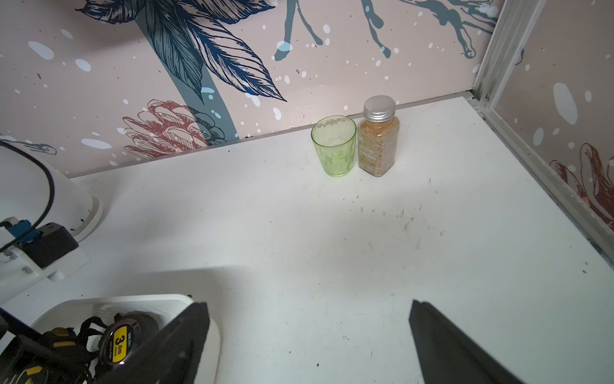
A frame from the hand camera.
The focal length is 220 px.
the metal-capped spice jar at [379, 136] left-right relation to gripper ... right
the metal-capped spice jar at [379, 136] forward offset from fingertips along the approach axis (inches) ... 9.8
